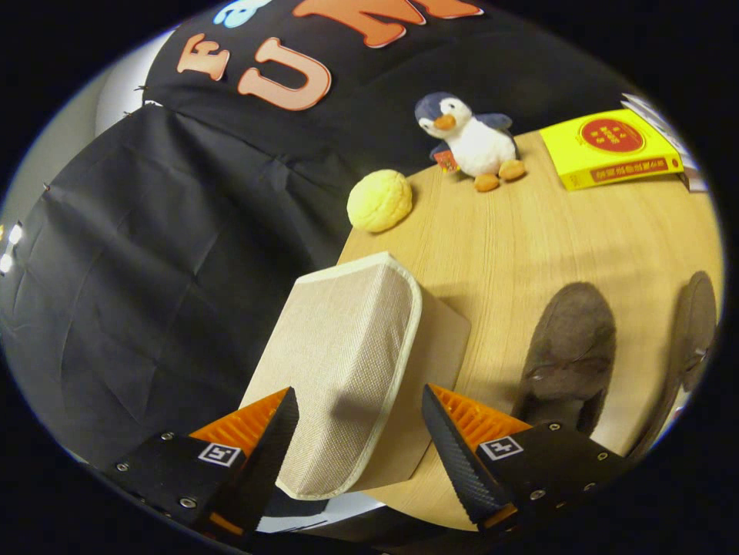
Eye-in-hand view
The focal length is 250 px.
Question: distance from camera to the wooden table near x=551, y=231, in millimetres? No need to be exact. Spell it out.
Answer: two hundred eighty-one millimetres

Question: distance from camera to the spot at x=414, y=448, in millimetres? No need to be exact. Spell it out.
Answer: two hundred fourteen millimetres

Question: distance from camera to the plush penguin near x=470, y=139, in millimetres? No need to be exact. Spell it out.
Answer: three hundred fifty-six millimetres

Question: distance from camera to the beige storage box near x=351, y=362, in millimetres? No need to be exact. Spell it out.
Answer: one hundred seventy-three millimetres

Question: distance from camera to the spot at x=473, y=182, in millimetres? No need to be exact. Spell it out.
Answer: four hundred fifty-five millimetres

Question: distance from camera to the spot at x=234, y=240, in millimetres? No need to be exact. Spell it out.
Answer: eight hundred thirty-one millimetres

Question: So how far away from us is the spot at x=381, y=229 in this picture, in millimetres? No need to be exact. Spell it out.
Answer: five hundred eighty-two millimetres

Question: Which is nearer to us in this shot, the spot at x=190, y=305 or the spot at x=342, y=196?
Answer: the spot at x=190, y=305

